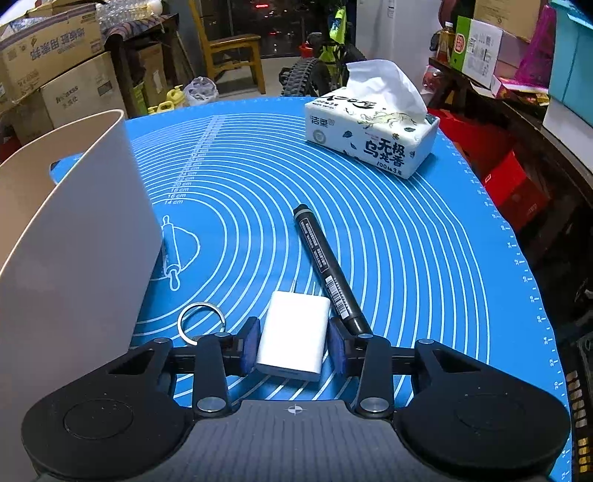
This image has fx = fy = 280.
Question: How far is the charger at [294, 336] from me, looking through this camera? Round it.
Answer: 15 centimetres.

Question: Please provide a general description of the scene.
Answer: A black gripper is positioned over a blue mat printed with white concentric lines, with a small white block between its jaws. Several other items rest on the mat, and the surrounding room is cluttered with boxes and furniture.

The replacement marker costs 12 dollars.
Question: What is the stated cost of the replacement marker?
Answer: 12 dollars

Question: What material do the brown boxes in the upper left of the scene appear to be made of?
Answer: The brown boxes appear to be made of cardboard.

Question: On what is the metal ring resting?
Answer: The metal ring is resting on the blue mat.

